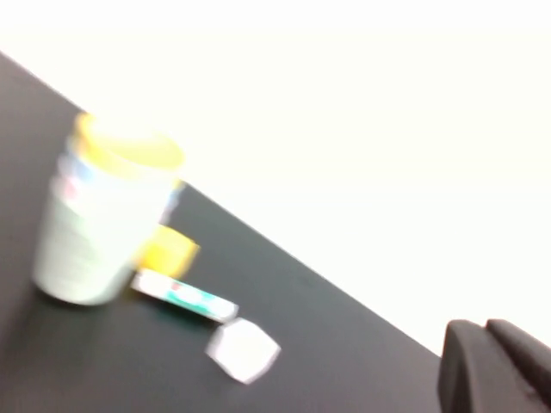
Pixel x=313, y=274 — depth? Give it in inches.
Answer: 24.2 inches
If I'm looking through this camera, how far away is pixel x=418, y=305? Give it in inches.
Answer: 24.0 inches
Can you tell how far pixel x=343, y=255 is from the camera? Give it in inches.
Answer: 24.4 inches
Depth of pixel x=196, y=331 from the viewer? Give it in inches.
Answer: 16.5 inches
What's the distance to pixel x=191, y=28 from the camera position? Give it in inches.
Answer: 23.8 inches
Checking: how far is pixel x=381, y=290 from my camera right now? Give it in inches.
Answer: 24.2 inches
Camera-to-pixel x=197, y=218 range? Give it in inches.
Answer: 22.7 inches
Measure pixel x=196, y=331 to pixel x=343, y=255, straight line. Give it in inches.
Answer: 10.0 inches
